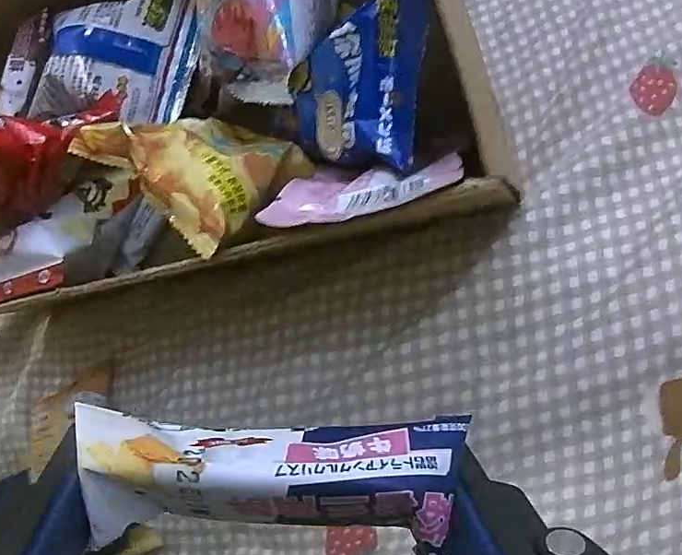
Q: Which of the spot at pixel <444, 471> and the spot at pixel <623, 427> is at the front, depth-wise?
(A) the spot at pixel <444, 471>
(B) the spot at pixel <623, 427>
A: (A)
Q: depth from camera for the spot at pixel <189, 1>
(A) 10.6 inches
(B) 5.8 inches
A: (A)
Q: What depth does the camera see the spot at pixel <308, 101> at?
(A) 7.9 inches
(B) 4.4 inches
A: (A)
